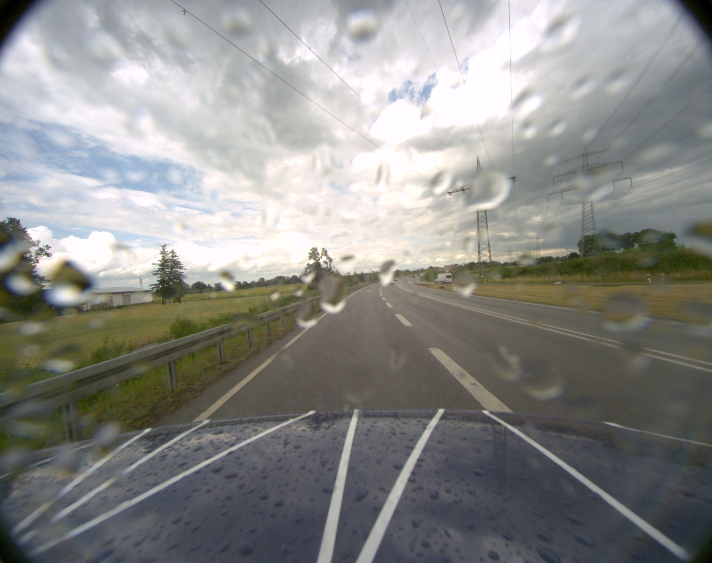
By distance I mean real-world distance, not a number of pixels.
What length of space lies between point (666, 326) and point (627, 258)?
48.1 metres

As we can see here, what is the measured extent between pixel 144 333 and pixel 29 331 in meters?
27.2

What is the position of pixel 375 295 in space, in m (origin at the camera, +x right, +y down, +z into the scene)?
(1.98, 1.23, 27.39)

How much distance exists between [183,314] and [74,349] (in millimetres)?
22958

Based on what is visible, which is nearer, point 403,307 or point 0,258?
point 403,307

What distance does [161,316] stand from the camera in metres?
39.0

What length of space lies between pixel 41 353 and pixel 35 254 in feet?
266

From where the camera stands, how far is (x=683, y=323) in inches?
321

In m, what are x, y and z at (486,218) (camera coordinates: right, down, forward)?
(32.81, -16.65, 63.39)

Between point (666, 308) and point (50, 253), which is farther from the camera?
point (50, 253)

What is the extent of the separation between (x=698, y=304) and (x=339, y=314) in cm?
1725

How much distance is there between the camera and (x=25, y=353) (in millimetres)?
18083

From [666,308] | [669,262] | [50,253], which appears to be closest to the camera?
[666,308]

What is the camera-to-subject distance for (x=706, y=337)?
6.26 metres

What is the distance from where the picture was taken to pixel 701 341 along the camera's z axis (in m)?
5.97

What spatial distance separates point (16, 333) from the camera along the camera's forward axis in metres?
32.6

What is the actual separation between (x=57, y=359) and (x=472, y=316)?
78.1 feet

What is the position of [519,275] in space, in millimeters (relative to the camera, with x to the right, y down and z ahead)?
(35125, -1999, 54326)

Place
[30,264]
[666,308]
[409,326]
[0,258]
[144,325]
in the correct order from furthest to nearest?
[30,264] > [0,258] > [144,325] > [666,308] > [409,326]

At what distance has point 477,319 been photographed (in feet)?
33.2

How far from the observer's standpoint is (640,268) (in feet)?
126

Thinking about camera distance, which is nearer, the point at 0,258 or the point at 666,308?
the point at 666,308

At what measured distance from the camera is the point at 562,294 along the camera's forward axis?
64.8 ft
